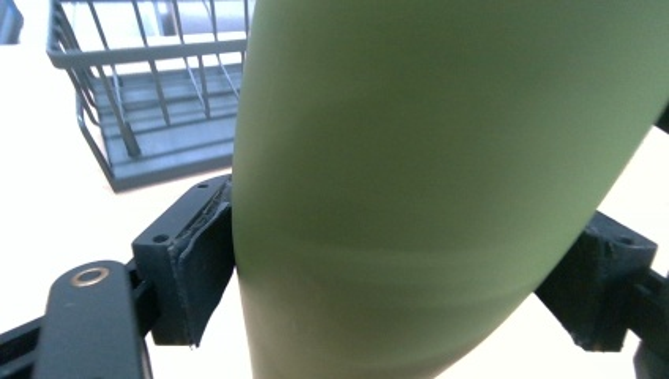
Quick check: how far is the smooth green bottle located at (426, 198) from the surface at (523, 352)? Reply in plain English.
~211 millimetres
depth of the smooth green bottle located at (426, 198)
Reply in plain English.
Looks like 52 millimetres.
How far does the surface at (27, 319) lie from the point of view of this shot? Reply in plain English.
Estimated at 183 millimetres.
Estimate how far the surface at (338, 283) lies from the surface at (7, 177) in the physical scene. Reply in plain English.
Best guess: 293 millimetres.
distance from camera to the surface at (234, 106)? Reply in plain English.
288 millimetres or so.
